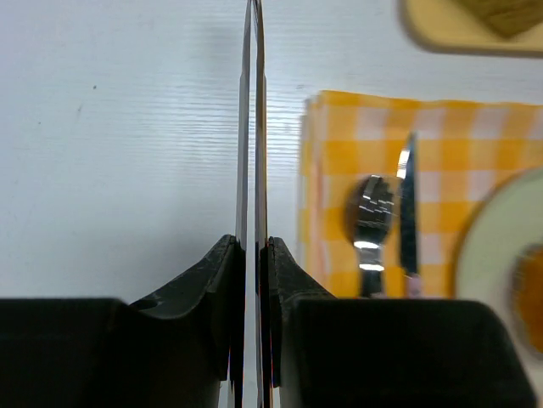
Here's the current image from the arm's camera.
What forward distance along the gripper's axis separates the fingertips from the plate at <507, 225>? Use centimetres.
8.5
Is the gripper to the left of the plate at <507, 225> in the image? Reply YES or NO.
YES
